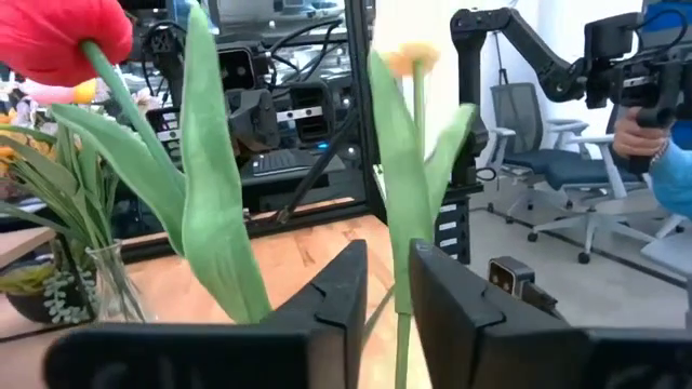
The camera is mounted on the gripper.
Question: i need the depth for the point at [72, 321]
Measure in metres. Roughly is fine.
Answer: Approximately 0.48 m.

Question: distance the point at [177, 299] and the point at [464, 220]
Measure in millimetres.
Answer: ~639 mm

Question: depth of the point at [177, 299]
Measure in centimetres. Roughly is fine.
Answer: Estimated at 52 cm.

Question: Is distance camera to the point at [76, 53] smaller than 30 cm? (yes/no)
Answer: Yes.

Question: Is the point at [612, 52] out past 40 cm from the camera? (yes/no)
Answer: Yes.

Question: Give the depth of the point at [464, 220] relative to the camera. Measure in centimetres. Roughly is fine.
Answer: It's roughly 85 cm from the lens.

